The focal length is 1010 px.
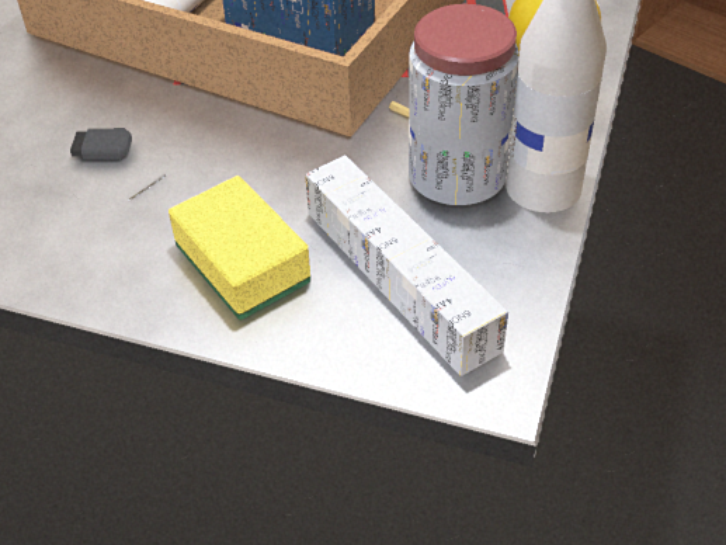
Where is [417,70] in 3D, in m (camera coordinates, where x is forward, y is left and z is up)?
(0.742, -0.040, 0.148)

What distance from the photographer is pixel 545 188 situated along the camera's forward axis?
0.797m

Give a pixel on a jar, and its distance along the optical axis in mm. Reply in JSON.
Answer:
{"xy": [461, 103], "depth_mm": 740}

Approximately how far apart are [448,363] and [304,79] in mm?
294

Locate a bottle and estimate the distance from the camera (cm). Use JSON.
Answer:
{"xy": [559, 76], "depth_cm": 71.8}

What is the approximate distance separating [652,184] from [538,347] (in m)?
1.440

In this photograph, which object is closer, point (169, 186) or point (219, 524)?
point (169, 186)

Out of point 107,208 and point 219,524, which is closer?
point 107,208

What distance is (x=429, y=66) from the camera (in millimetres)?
736

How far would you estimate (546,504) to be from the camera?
1.593 m

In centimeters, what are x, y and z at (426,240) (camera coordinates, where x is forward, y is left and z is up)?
(73.5, -4.5, 2.3)

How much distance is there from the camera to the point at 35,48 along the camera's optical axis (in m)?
0.993

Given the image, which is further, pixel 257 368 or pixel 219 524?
pixel 219 524

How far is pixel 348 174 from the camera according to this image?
2.575 feet

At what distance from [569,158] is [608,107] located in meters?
0.152

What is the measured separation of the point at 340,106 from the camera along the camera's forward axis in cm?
86.5

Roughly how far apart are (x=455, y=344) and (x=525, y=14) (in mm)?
352

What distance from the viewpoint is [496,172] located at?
0.803 metres

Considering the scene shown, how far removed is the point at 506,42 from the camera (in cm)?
72.8

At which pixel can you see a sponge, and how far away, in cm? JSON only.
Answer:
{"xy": [240, 246], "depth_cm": 74.2}
